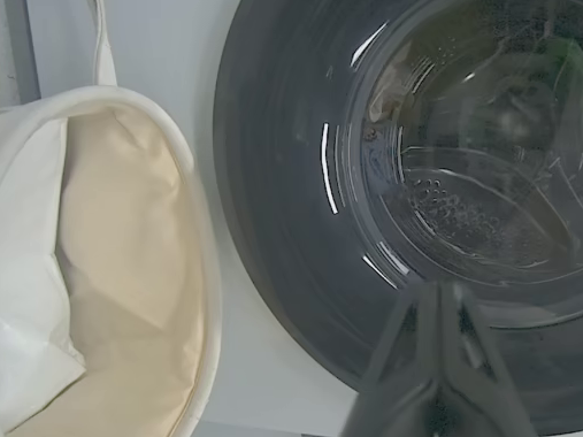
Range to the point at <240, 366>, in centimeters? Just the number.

59.0

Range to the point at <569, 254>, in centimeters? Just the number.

45.0

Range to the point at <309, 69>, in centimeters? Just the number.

47.5

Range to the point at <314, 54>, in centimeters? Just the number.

47.0

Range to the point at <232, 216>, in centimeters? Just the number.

50.0

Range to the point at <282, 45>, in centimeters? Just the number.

46.5

